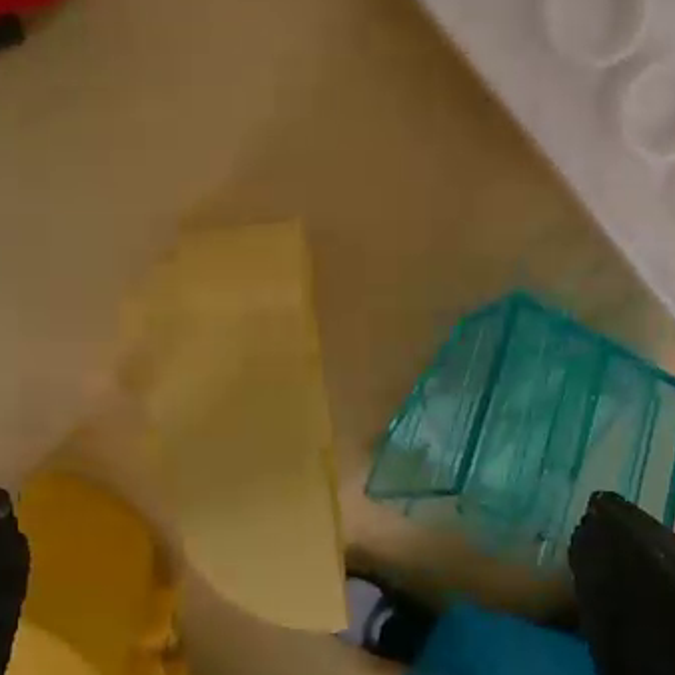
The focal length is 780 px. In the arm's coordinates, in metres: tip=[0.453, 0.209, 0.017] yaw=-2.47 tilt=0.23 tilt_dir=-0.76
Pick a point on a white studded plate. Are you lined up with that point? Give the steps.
White studded plate: pixel (594, 16)
Going straight down, the gripper lands at: (295, 522)
Gap right in the image ≈ 0.039 m
Gap up in the image ≈ 0.061 m
Image right, in the arm's axes = (cos(yaw), sin(yaw)) = (cos(-2.47), sin(-2.47)) = (-0.783, -0.622)
Image up, in the arm's axes = (-sin(yaw), cos(yaw)) = (0.622, -0.783)
Move = gap right × image right + gap up × image up = 0.039 × (-0.783, -0.622) + 0.061 × (0.622, -0.783) = (0.007, -0.072) m
Target = tip + move = (0.453, 0.209) + (0.007, -0.072) = (0.460, 0.137) m
Distance to move = √(0.007² + (-0.072)²) = 0.072 m
Lined up (within 0.02 m)? 0.072 ≥ 0.02, so no
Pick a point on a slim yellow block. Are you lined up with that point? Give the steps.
Slim yellow block: pixel (244, 436)
Going straight down, the gripper lands at: (295, 522)
Gap right in the image ≈ -0.006 m
Gap up in the image ≈ 0.012 m
Image right, in the arm's axes = (cos(yaw), sin(yaw)) = (cos(-2.47), sin(-2.47)) = (-0.783, -0.622)
Image up, in the arm's axes = (-sin(yaw), cos(yaw)) = (0.622, -0.783)
Move = gap right × image right + gap up × image up = -0.006 × (-0.783, -0.622) + 0.012 × (0.622, -0.783) = (0.012, -0.006) m
Target = tip + move = (0.453, 0.209) + (0.012, -0.006) = (0.465, 0.203) m
Distance to move = √(0.012² + (-0.006)²) = 0.013 m
Lined up (within 0.02 m)? 0.013 < 0.02, so yes
